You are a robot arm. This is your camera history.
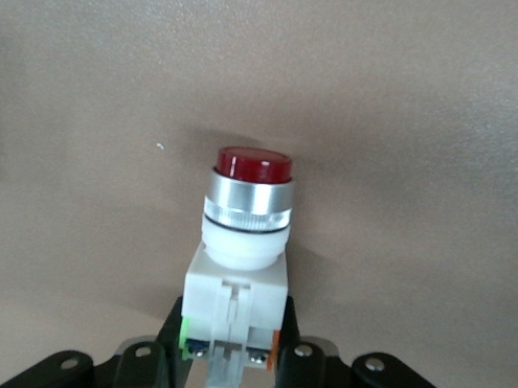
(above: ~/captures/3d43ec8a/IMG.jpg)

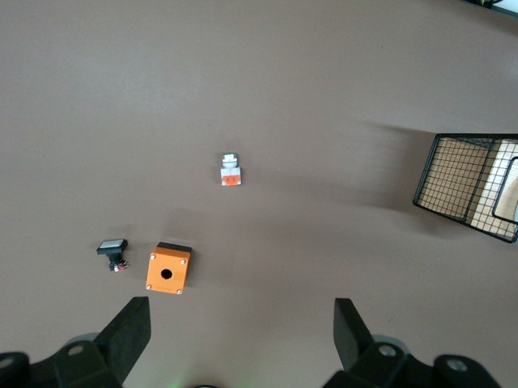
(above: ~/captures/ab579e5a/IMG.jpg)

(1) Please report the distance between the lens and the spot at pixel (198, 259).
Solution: approx. 67.4 centimeters
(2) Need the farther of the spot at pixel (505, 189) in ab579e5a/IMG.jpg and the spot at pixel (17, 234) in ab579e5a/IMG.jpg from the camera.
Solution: the spot at pixel (17, 234) in ab579e5a/IMG.jpg
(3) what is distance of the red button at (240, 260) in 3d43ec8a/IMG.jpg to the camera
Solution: approx. 12.1 centimeters
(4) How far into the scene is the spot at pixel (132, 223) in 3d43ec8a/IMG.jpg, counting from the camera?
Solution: approx. 16.1 centimeters
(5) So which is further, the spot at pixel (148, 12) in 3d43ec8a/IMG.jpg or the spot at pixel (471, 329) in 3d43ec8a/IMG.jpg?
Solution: the spot at pixel (471, 329) in 3d43ec8a/IMG.jpg
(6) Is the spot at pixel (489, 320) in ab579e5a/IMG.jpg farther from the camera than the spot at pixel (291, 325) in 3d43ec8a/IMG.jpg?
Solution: yep
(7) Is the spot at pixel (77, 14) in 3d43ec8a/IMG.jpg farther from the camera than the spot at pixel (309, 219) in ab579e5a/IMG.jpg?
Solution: nope
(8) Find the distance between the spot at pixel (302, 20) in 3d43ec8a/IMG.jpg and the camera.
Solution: approx. 13.2 centimeters
